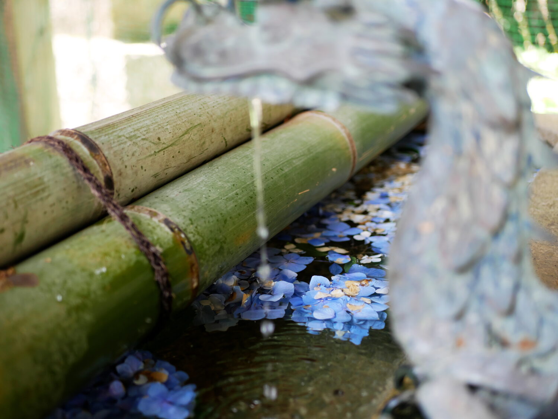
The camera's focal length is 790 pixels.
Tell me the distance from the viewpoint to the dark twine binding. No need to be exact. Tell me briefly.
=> About 25 inches from the camera.
